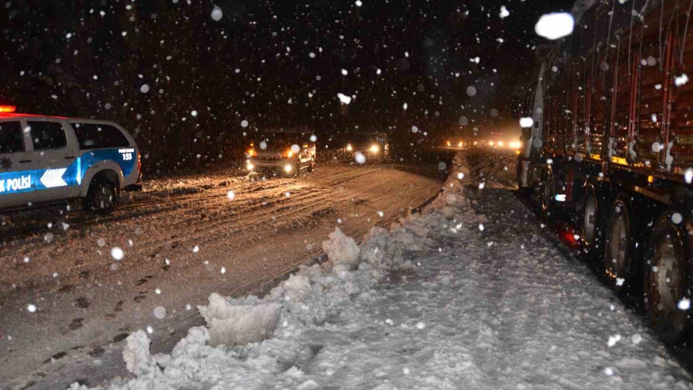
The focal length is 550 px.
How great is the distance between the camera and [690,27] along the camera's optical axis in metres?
4.59

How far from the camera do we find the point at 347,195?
50.2ft

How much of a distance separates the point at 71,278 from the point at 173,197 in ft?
23.9

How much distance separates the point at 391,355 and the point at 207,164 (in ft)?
69.0

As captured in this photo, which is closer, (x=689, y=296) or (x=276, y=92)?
(x=689, y=296)

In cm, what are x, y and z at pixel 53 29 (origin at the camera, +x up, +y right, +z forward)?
(536, -949, 1788)

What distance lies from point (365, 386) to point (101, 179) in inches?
352

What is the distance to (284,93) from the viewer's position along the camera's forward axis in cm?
3566

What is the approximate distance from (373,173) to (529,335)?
59.0ft

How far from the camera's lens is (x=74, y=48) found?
1886cm

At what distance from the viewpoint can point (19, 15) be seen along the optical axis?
1617cm

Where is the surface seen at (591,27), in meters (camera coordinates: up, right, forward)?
(2.64, 3.86, 8.70)

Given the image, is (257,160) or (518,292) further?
(257,160)

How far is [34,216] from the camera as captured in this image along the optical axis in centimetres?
1030

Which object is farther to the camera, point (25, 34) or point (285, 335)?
point (25, 34)

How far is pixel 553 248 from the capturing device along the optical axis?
8766 millimetres

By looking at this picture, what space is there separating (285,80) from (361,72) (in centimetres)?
1934

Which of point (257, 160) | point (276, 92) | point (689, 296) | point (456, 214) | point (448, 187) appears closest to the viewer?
point (689, 296)

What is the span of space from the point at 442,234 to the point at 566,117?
11.4 ft

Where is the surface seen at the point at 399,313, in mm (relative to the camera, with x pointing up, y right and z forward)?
(-1164, 517, 5402)

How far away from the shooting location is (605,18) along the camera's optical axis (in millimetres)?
7812

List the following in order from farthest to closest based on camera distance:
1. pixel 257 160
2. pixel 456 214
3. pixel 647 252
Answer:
pixel 257 160
pixel 456 214
pixel 647 252

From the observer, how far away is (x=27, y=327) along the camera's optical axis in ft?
16.5
